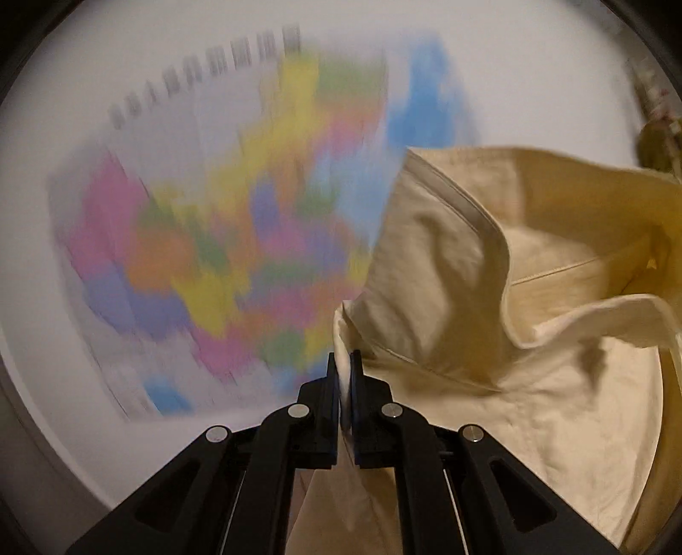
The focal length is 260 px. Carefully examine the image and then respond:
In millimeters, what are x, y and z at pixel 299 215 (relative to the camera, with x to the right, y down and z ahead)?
(-60, -111, 354)

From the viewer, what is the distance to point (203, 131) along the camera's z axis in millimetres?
305

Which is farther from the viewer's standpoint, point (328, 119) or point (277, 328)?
point (277, 328)

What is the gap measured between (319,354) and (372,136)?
347mm

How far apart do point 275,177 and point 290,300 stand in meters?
0.181

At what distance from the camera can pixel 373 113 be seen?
0.321 metres

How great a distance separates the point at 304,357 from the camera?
41.3cm

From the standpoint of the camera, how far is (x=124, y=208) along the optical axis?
320 mm

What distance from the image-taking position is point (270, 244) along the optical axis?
1.186ft

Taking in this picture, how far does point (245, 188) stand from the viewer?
1.105 feet

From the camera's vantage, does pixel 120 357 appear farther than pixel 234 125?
Yes

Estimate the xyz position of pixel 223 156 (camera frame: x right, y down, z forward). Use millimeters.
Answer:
(-176, -204, 321)

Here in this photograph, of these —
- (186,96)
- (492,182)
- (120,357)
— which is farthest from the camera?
(120,357)

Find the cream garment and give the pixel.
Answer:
(490, 299)

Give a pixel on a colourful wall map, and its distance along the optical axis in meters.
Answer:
(222, 239), 0.354 meters

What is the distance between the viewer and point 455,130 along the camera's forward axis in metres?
0.333

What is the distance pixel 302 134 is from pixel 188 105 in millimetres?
211

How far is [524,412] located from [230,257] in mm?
397

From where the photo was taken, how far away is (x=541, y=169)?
133 mm
